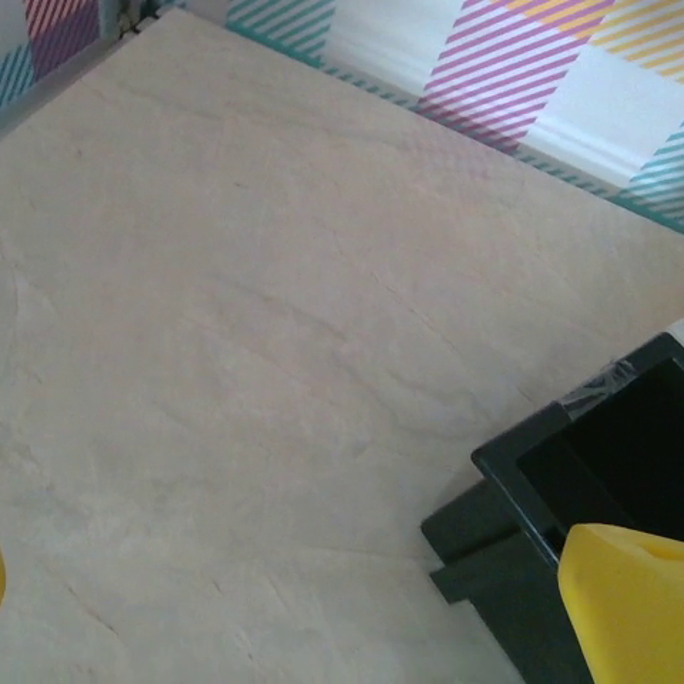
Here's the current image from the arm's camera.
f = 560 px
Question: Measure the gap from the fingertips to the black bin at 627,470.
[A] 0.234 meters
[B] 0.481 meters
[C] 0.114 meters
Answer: A

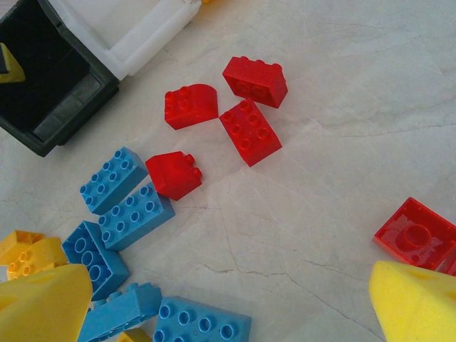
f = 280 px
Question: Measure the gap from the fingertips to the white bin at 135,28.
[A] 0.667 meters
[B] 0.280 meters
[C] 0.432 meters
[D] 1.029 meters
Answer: B

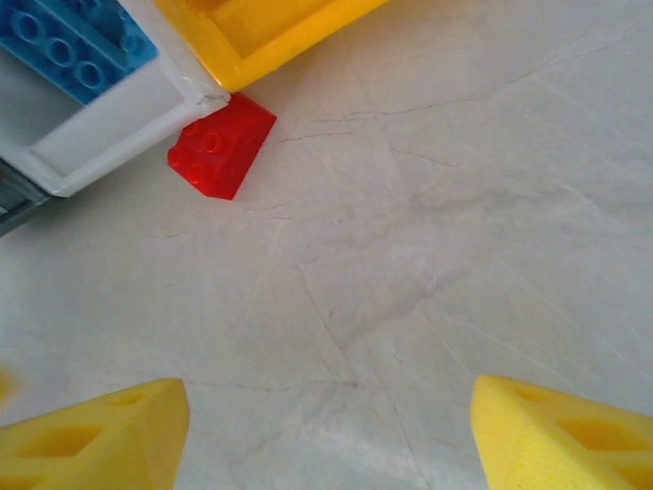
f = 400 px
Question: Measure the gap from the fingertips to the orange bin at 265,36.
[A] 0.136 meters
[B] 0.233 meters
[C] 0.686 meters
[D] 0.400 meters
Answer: A

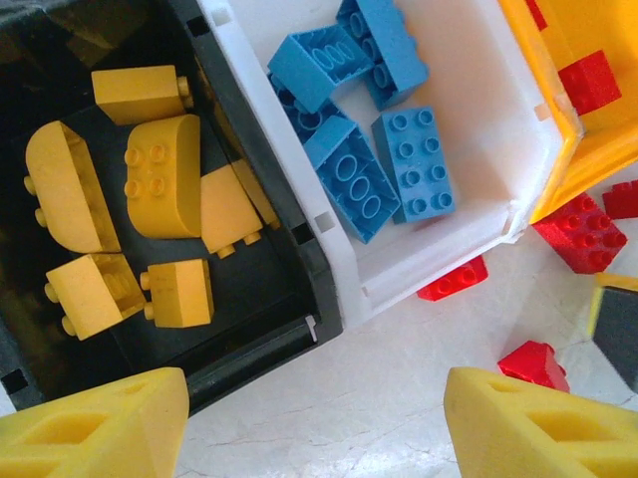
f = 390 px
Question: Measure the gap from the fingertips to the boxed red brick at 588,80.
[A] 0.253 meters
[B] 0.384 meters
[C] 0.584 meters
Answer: A

